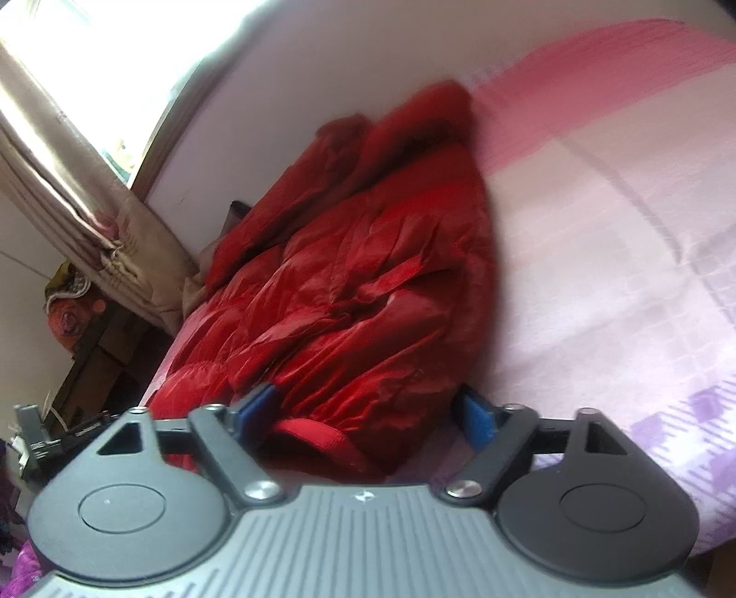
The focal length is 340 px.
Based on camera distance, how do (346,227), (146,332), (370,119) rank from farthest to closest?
(146,332), (370,119), (346,227)

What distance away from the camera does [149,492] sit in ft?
0.157

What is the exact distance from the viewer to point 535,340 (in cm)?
16.6

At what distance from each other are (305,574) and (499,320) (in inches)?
7.06

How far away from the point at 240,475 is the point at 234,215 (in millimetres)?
800

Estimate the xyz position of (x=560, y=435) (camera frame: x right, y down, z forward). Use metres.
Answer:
(0.052, 0.032, 0.079)

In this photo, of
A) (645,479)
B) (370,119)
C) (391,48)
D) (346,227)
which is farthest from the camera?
(370,119)

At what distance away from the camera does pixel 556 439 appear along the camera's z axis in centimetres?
7.9

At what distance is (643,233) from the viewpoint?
0.144 meters

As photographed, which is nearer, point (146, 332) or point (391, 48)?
point (391, 48)

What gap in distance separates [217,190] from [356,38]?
49.5 centimetres

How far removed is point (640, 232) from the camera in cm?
14.6

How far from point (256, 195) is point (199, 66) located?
33.8 cm

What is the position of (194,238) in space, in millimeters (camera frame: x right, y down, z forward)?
(-511, -233, 891)

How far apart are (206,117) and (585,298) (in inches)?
29.86

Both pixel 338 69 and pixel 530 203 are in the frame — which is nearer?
pixel 530 203

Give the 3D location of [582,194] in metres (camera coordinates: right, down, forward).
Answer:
(0.147, -0.086, 0.194)

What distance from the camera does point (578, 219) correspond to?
18.6cm

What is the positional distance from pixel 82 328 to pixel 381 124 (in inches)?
48.49

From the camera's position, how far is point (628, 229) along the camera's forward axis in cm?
15.3

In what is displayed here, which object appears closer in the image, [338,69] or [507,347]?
[507,347]

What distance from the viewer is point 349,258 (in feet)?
0.826

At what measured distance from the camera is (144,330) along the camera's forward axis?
1.035 metres
